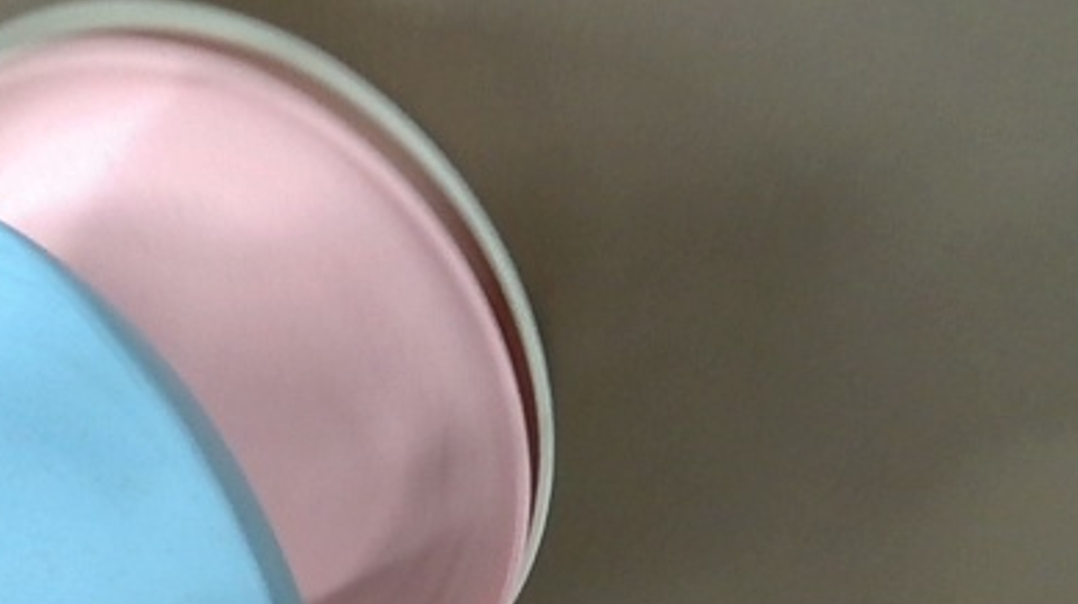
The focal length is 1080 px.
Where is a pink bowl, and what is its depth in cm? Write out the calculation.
Position in the image: (214, 173)
Edges: (36, 15), (514, 598)
Size in the image = sqrt((514 - 36)^2 + (598 - 15)^2) = 754 px
Physical size: about 19.1 cm
Distance = focal length * physical size / size in the image = 1080 * 19.1 / 754 = 27.4 cm
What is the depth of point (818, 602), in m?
0.271
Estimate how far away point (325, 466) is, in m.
0.271
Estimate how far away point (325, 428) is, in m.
0.267
